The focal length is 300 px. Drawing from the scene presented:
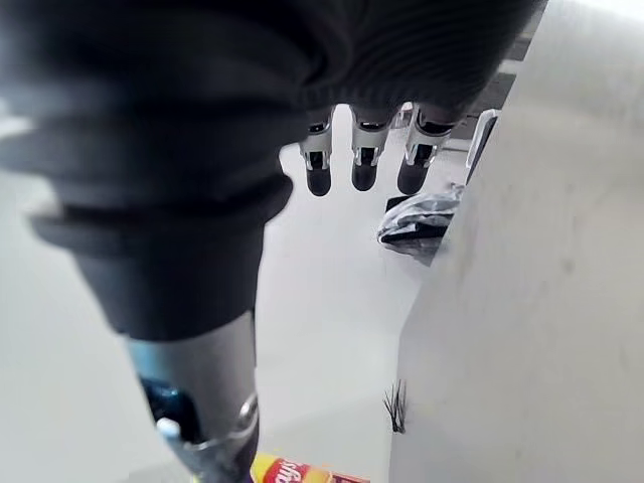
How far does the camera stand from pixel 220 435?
0.080 m

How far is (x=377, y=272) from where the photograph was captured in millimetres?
846

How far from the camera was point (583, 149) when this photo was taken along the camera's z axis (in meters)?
0.164

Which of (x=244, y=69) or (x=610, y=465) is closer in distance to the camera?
(x=244, y=69)

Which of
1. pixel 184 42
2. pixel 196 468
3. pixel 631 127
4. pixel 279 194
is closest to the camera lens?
pixel 184 42

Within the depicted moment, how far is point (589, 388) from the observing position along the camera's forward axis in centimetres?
11.7

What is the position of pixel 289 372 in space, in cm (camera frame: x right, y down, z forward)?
(-5.4, 26.9, 68.6)

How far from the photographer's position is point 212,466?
84 millimetres

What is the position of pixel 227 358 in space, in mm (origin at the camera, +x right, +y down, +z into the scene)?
(-20, 25, 73)

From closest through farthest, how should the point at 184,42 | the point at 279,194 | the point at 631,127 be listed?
the point at 184,42
the point at 279,194
the point at 631,127

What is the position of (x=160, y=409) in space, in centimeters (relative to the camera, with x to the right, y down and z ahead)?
(-3.7, 3.8, 7.5)

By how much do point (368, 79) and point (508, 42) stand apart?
0.102 ft

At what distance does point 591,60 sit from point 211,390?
257 millimetres

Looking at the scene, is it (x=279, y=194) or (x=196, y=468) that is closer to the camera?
(x=279, y=194)

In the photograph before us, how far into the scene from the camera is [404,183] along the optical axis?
7.49 inches

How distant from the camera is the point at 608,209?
133 mm

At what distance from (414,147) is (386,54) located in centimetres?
9.5

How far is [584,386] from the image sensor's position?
12.0cm

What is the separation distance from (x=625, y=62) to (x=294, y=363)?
2.239ft

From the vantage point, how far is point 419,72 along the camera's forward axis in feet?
0.231

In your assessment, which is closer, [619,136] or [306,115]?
[306,115]

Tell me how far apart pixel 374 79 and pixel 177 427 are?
0.097m
